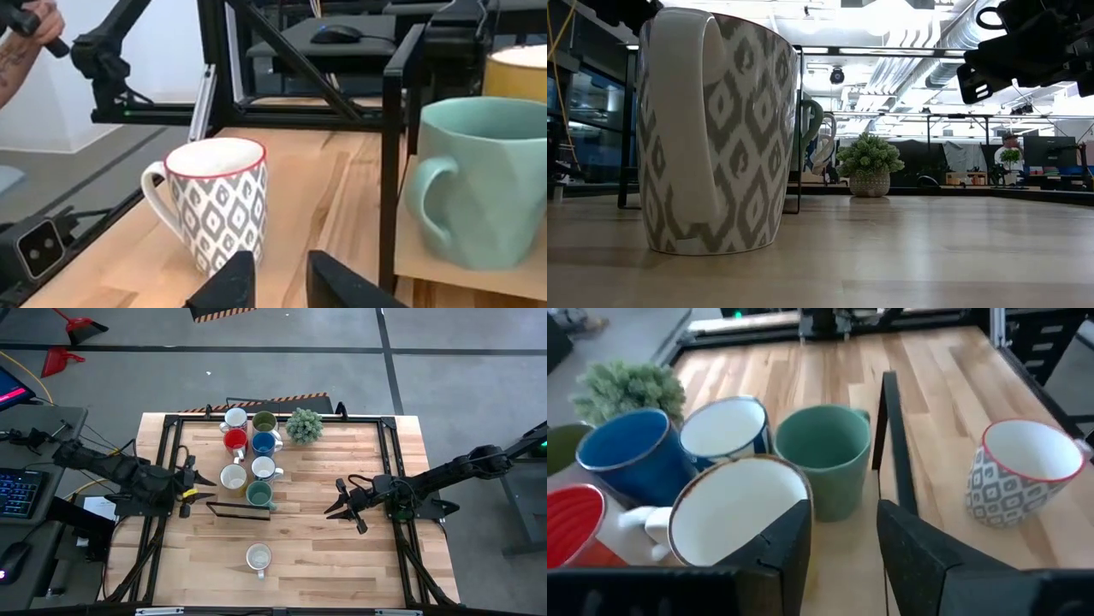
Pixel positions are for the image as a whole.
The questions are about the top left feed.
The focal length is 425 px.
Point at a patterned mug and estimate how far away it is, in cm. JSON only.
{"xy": [216, 201], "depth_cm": 32.4}
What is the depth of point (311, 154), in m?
0.606
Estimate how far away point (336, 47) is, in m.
0.999
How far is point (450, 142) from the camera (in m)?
0.246
